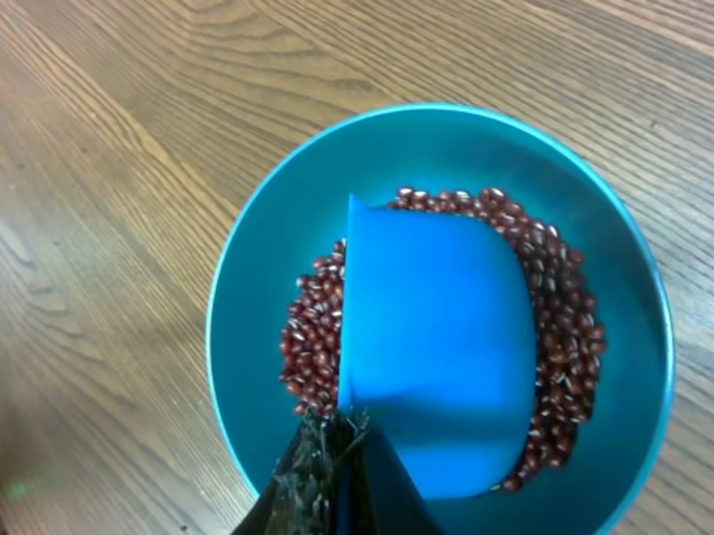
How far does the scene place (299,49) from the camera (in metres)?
0.32

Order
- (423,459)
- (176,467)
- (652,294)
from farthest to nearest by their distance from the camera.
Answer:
(176,467) → (652,294) → (423,459)

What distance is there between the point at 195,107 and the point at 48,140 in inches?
6.92

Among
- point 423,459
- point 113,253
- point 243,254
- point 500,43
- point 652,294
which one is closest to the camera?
point 423,459

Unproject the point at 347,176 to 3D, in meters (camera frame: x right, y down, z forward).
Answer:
(-0.004, -0.040, 0.211)

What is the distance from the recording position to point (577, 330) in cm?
18.6

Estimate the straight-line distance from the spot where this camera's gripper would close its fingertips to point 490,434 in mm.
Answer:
35

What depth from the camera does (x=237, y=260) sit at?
207 mm

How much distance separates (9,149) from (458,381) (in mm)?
519

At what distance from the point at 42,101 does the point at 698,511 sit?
22.15 inches

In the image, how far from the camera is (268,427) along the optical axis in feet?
0.67

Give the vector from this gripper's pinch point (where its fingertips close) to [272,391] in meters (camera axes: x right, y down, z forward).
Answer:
(-0.037, 0.021, 0.122)

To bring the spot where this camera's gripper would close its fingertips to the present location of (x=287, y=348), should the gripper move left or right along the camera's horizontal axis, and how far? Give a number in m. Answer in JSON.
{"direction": "left", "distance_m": 0.032}

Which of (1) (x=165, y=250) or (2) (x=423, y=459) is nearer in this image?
(2) (x=423, y=459)

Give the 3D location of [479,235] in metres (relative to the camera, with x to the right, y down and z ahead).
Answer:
(0.033, -0.009, 0.131)

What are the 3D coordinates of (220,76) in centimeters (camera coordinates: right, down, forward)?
(-10.0, -14.0, 35.0)

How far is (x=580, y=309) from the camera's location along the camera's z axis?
0.19 m

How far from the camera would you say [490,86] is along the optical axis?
0.27 m

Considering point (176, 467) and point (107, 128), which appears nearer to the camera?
point (176, 467)

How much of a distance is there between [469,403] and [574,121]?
19.3 cm

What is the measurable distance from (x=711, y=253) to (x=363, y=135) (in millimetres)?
165

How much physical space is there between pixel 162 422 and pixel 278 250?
7.76 inches

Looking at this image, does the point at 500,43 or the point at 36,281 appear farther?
the point at 36,281

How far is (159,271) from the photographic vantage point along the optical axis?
1.172 feet

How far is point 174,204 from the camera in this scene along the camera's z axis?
0.36 m

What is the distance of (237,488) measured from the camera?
0.31 m

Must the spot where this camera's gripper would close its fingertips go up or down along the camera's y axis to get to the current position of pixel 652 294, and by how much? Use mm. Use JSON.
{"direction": "up", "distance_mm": 27}
